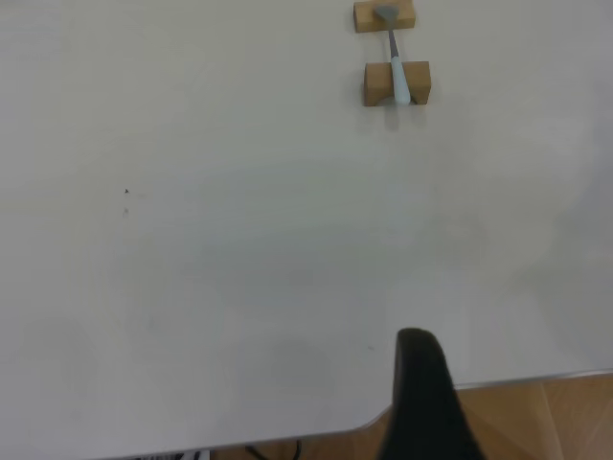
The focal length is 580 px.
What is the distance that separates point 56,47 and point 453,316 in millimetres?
490

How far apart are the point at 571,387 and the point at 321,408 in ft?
3.71

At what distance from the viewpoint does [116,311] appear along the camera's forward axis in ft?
1.62

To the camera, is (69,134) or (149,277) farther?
(69,134)

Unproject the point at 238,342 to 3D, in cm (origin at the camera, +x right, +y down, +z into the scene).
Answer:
(-6.1, 8.6, 47.9)

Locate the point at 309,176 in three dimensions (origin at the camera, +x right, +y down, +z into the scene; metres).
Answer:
(-0.003, -0.056, 0.545)

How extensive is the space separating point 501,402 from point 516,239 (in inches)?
38.89

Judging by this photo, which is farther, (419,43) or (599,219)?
(419,43)

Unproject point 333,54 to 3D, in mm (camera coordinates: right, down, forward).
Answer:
(22, -189, 610)

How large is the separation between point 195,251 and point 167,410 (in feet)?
0.44

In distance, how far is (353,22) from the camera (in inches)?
24.70

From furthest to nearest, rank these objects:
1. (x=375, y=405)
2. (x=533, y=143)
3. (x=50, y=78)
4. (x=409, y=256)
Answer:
1. (x=50, y=78)
2. (x=533, y=143)
3. (x=409, y=256)
4. (x=375, y=405)

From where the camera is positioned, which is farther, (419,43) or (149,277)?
(419,43)

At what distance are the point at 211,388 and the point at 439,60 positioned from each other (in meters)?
0.39

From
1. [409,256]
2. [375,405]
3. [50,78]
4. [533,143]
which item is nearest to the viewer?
[375,405]

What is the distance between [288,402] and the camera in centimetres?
45.7

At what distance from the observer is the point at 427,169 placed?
54.4cm

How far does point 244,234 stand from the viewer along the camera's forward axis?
52.2 cm

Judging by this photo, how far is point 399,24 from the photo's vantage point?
0.61m

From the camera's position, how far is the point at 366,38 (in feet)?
2.02

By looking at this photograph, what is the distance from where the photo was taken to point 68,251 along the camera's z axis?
1.706ft

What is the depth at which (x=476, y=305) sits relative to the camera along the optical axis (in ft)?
1.59

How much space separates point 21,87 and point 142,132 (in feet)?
0.47
